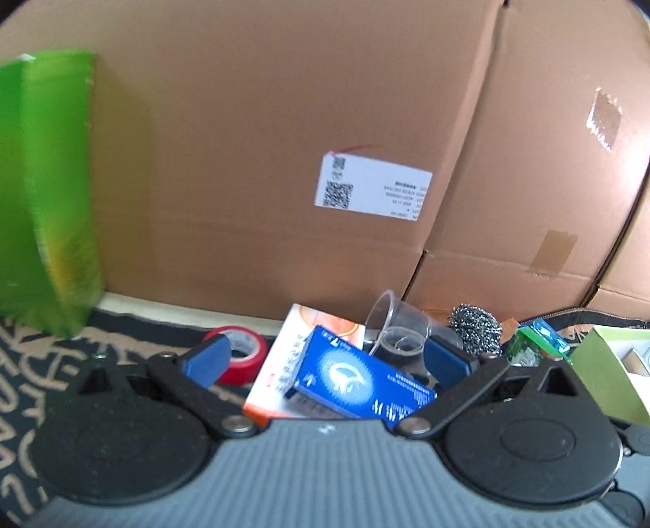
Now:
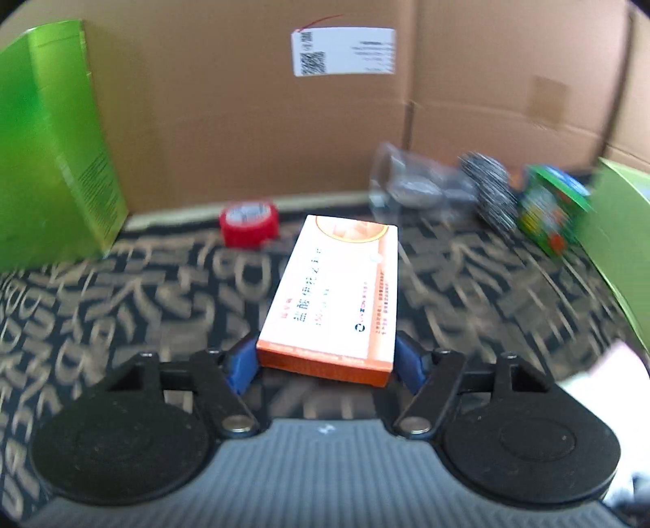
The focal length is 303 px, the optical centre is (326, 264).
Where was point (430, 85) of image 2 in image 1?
[448, 236]
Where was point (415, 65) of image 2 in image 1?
[440, 215]
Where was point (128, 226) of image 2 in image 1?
[102, 305]
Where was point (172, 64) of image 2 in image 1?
[183, 151]
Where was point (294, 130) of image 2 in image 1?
[298, 260]
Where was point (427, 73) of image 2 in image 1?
[449, 224]
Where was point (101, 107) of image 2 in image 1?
[97, 169]
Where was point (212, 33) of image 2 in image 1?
[236, 128]
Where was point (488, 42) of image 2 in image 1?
[516, 196]
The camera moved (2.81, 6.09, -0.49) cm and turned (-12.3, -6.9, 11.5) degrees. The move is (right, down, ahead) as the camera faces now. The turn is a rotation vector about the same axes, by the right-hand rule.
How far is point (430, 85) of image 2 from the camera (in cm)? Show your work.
In image 1: (448, 236)
Lens distortion: too large to triangulate
Depth ≈ 21.9 cm
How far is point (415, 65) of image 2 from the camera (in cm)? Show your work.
In image 1: (440, 215)
Lens distortion: too large to triangulate
Depth ≈ 20.5 cm
